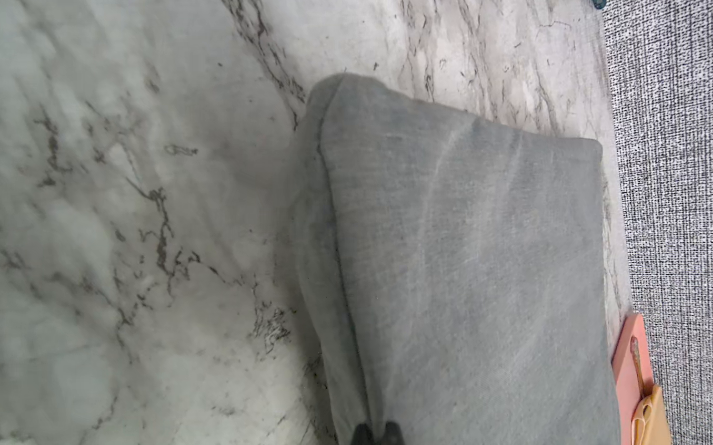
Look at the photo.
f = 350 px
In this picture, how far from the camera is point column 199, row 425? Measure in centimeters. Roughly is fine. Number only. 13
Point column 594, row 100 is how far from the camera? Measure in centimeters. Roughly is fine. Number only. 42
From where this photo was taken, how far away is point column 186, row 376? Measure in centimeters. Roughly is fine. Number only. 13
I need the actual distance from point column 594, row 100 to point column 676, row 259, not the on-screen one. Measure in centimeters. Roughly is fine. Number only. 29
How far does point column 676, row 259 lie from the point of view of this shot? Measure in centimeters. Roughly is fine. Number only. 52
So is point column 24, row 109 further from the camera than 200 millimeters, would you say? No.
